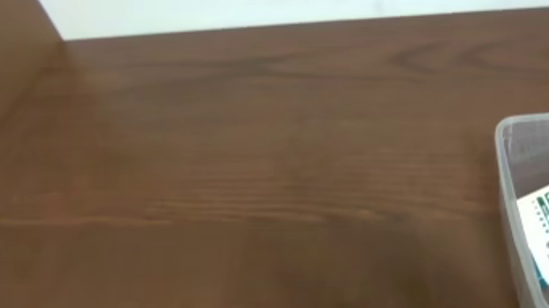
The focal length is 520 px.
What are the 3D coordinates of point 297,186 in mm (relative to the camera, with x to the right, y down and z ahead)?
(26, 34, 542)

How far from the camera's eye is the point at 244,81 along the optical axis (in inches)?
27.17

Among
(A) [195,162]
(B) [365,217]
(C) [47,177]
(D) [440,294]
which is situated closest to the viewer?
(D) [440,294]

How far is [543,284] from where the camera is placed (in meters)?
0.383

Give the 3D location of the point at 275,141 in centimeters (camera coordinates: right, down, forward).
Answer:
(0.3, -1.3, 59.9)

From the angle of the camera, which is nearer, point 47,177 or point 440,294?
point 440,294

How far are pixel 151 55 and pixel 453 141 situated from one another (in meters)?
0.455

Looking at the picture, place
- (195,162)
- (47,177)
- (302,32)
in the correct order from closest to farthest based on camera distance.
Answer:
(195,162) < (47,177) < (302,32)

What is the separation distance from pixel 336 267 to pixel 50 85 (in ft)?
1.710

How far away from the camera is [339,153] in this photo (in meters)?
0.563

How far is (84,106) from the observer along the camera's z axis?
2.396ft

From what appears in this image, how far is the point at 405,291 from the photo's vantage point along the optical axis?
431mm

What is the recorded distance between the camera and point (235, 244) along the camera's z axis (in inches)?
20.08

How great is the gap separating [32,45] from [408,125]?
1.815 ft

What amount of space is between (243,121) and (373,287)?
0.910ft

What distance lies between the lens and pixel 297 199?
0.532 metres

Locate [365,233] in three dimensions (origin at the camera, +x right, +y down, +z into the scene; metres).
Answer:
(0.086, 0.075, 0.483)

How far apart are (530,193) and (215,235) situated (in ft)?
1.002

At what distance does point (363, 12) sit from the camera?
720 mm

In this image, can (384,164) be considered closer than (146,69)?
Yes

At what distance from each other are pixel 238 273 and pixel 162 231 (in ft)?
0.333

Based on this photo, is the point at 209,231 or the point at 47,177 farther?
the point at 47,177

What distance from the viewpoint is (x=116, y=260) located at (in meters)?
0.533
